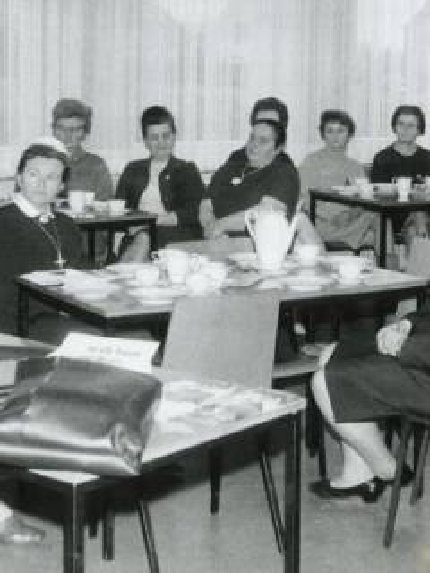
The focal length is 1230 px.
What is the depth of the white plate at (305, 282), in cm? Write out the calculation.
Opposite edges: (282, 282), (335, 282)
Real size ≈ 18.0 cm
Size in the image = 335 - 282 = 53 px
Depth = focal length × real size / size in the image = 1230 × 18.0 / 53 = 417.7 cm
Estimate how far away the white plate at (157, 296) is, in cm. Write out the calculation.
Opposite edges: (128, 294), (187, 294)
Real size ≈ 18.7 cm
Size in the image = 187 - 128 = 59 px
Depth = focal length × real size / size in the image = 1230 × 18.7 / 59 = 389.8 cm
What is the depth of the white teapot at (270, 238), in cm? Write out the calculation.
Opposite edges: (270, 206), (270, 270)
Real size ≈ 22.8 cm
Size in the image = 270 - 206 = 64 px
Depth = focal length × real size / size in the image = 1230 × 22.8 / 64 = 438.2 cm
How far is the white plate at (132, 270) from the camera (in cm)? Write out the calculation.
Opposite edges: (104, 267), (155, 267)
Real size ≈ 17.8 cm
Size in the image = 155 - 104 = 51 px
Depth = focal length × real size / size in the image = 1230 × 17.8 / 51 = 429.3 cm
